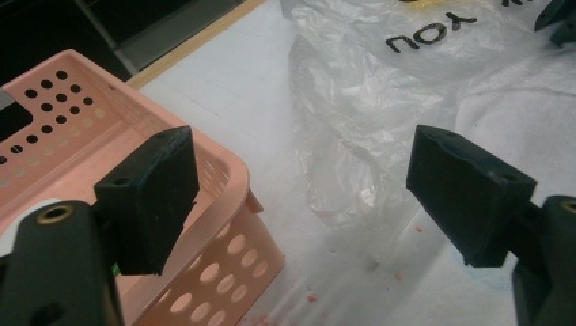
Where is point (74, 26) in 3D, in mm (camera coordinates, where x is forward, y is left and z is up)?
(1285, 943, 603)

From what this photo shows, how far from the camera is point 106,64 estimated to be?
4.708 ft

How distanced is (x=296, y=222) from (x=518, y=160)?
0.133 metres

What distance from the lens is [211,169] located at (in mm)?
141

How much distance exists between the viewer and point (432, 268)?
146mm

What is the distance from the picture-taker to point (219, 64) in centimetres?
35.0

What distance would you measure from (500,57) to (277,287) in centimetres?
23.3

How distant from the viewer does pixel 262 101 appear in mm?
276

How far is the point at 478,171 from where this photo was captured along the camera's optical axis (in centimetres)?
7.6

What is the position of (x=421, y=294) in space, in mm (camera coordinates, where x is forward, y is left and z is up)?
(140, -64, -62)

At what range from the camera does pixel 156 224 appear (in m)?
0.078

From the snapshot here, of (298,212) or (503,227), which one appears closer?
(503,227)

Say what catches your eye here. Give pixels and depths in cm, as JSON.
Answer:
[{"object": "basket", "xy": [224, 169], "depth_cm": 11.9}, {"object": "bag", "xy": [353, 102], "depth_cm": 23.9}]

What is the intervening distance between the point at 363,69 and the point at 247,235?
7.59 inches

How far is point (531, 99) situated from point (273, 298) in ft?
0.674

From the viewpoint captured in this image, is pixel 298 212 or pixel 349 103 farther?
pixel 349 103

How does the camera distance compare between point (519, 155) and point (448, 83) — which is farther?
point (448, 83)

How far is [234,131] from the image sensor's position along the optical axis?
10.24 inches
